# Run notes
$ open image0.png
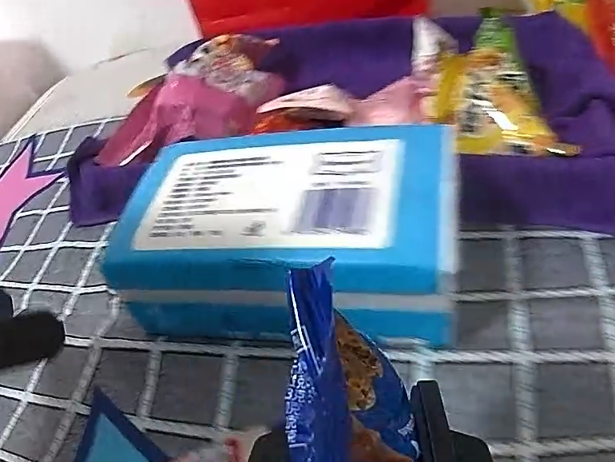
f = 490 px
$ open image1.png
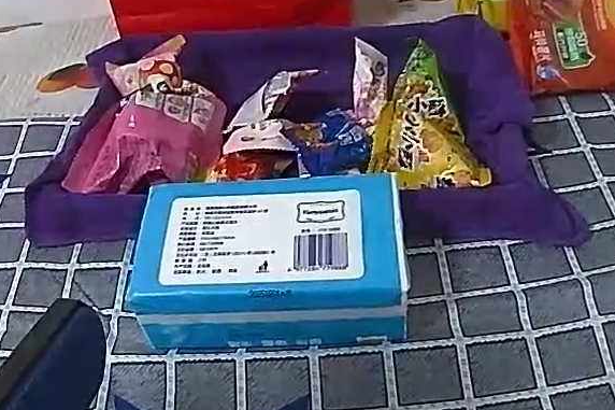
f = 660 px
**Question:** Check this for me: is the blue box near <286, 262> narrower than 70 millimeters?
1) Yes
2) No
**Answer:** 2

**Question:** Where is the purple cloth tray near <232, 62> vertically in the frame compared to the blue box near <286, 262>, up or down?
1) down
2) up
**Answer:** 2

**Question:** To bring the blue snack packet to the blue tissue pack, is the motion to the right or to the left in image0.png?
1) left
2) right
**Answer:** 1

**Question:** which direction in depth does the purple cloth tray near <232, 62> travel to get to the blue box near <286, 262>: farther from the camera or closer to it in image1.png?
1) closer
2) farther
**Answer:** 1

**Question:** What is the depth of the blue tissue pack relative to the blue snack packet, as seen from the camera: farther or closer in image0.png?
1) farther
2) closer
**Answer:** 1

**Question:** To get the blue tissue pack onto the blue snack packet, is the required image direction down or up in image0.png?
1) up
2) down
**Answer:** 2

